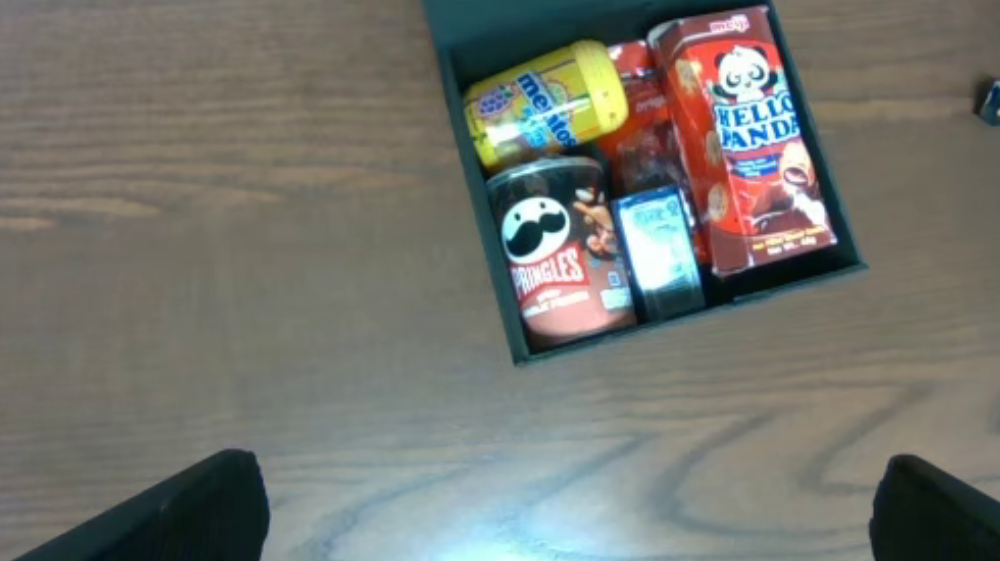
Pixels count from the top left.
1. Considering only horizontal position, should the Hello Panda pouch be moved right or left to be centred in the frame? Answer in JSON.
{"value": "left"}
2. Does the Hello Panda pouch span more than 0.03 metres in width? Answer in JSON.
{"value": true}
